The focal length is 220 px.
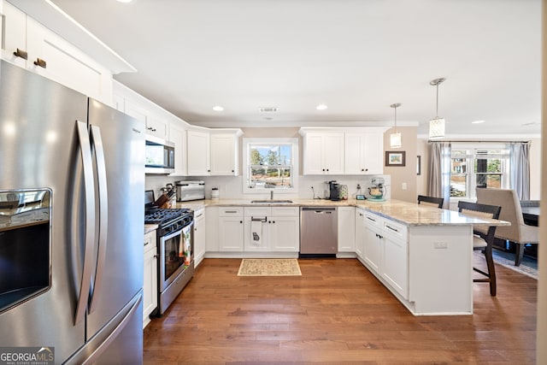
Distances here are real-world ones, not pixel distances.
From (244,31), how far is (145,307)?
94.0 inches

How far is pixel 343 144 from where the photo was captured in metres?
4.02

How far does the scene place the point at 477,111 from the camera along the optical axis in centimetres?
372

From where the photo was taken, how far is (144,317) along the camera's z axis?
192cm

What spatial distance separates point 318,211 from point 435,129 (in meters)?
1.91

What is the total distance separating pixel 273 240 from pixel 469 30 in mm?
3216

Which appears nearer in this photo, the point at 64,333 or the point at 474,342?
the point at 64,333

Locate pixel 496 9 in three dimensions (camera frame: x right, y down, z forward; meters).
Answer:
(1.45, -1.13, 1.45)

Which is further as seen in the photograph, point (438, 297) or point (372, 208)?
point (372, 208)

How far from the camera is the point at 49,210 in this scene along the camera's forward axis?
30.5 inches

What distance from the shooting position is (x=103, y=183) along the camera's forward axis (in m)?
0.97

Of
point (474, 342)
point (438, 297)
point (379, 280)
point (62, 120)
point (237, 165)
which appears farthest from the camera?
point (237, 165)

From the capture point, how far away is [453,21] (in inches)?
61.4

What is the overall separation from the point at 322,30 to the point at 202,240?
3099 mm

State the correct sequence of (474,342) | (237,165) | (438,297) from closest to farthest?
(474,342)
(438,297)
(237,165)

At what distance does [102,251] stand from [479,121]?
20.0ft

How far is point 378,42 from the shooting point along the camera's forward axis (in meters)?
1.80

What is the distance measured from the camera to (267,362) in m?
1.63

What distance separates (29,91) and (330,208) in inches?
137

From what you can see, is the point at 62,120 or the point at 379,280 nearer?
the point at 62,120

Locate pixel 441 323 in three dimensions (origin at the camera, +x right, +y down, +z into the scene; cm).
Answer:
(154, 130, 205)

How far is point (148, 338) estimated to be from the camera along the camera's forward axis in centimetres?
187

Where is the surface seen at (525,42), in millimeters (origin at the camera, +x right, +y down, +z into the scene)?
(2025, -1127, 1790)
